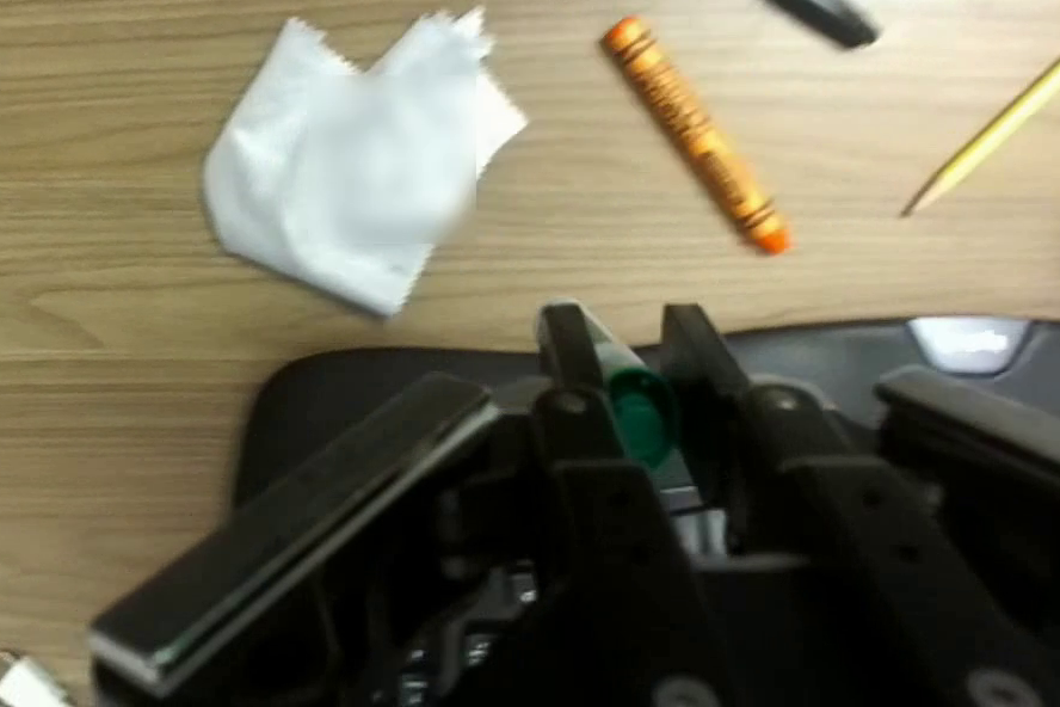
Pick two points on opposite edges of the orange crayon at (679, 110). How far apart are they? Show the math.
Actual size ~ 12.1 cm
Edges: (617, 25), (782, 251)
Size in the image = sqrt((782 - 617)**2 + (251 - 25)**2) = 280 px
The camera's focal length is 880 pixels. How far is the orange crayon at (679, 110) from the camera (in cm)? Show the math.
Distance from the camera = focal length * actual size / size in the image = 880 * 12.1 / 280 = 38.0 cm
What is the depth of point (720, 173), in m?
0.374
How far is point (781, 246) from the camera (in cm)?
38.4
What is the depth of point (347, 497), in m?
0.105
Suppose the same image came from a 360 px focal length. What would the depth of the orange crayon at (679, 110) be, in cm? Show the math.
Distance from the camera = focal length * actual size / size in the image = 360 * 12.1 / 280 = 15.6 cm
